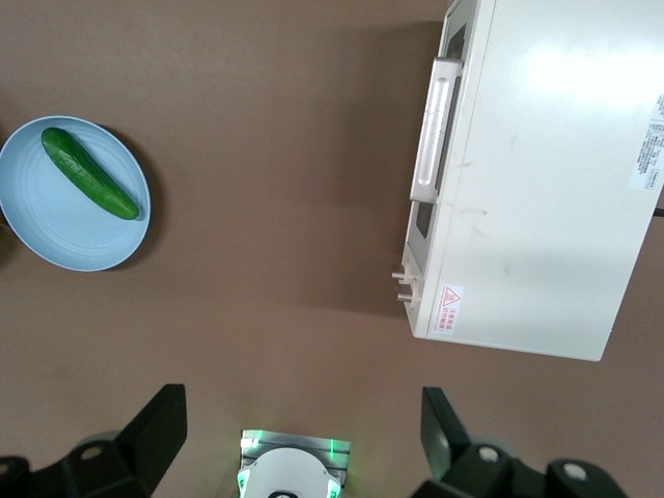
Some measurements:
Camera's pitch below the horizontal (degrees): 74
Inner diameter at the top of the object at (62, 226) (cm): 21
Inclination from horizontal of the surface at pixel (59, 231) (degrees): 8
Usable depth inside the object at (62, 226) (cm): 2
